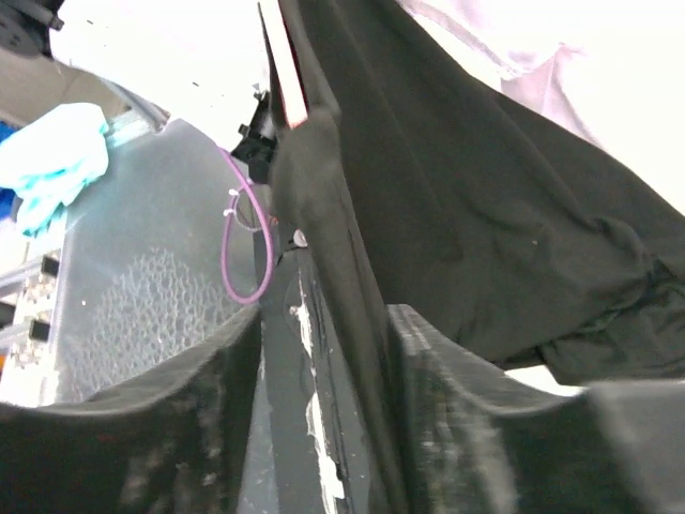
Question: Depth of the spot at 60,295 from the viewer, in millimeters? No need to be exact. Answer in a sentence.
Answer: That's 696 mm.

Question: So how far is the spot at 358,463 from the spot at 149,176, in millimeters? No need to be exact. Answer in a sentence.
Answer: I'd say 586 mm.

Question: Given the spot at 149,176 and the spot at 358,463, return the one closer to the camera. Answer in a sentence.
Answer: It's the spot at 358,463.

Question: Is the spot at 643,319 nearer the camera than the spot at 124,97 is? Write 1 for yes and 0 for no.
Answer: 1

Question: How far is the spot at 597,265 from me, looking through this camera, in millimeters? No need to be exact. Tell me briefly.
Answer: Roughly 404 mm.

Question: Camera-to-spot at 666,347 range, in millimeters? No need to be exact. Tell me briefly.
Answer: Maybe 374 mm.

